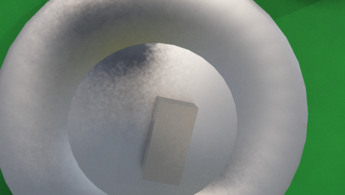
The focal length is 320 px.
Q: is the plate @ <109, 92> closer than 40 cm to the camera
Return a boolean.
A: true
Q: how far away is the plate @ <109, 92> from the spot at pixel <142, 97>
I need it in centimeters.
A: approx. 2.1 cm
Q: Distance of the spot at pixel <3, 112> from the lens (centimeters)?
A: approx. 18.1 cm
